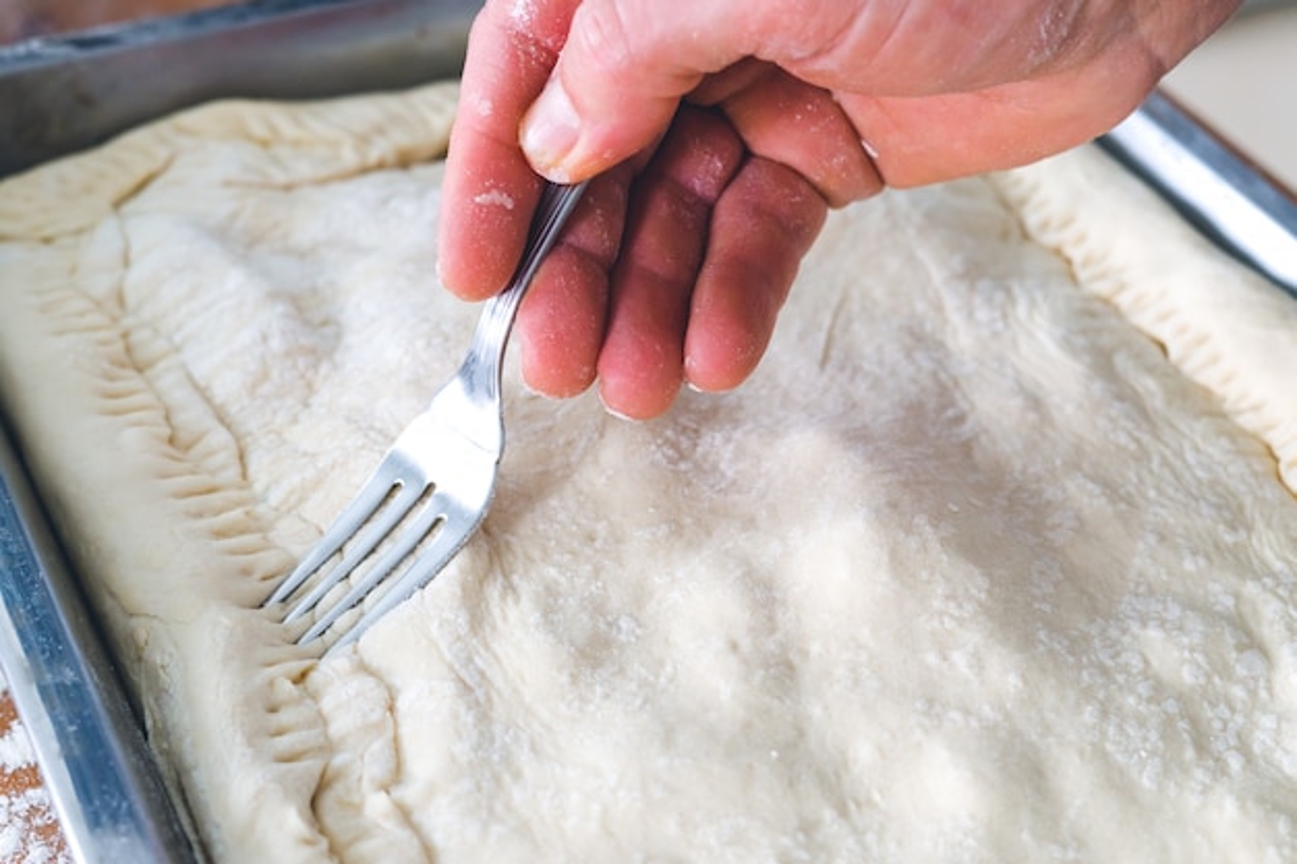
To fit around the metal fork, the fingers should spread 1in.
